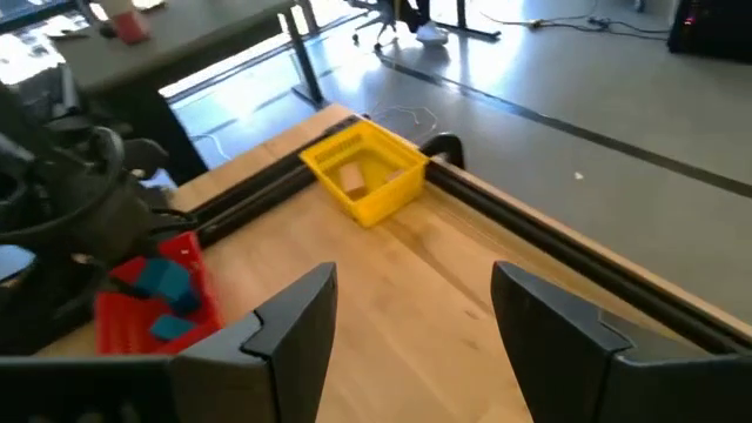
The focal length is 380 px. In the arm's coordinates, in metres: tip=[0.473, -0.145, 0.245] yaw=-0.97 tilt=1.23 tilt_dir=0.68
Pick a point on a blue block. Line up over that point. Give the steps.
Blue block: pixel (170, 327)
Spot straight below the gripper: below the picture
Error right in the picture ≈ -0.299 m
Error up in the picture ≈ 0.159 m
Picture right, in the arm's axes = (cos(yaw), sin(yaw)) = (cos(-0.97), sin(-0.97)) = (0.565, -0.825)
Picture up, in the arm's axes = (-sin(yaw), cos(yaw)) = (0.825, 0.565)
Move = error right × picture right + error up × picture up = -0.299 × (0.565, -0.825) + 0.159 × (0.825, 0.565) = (-0.038, 0.337) m
New position = tip + move = (0.473, -0.145) + (-0.038, 0.337) = (0.435, 0.192) m
Distance to move = √((-0.038)² + 0.337²) = 0.339 m
Lined up before the move (within 0.02 m)? 0.339 ≥ 0.02, so no
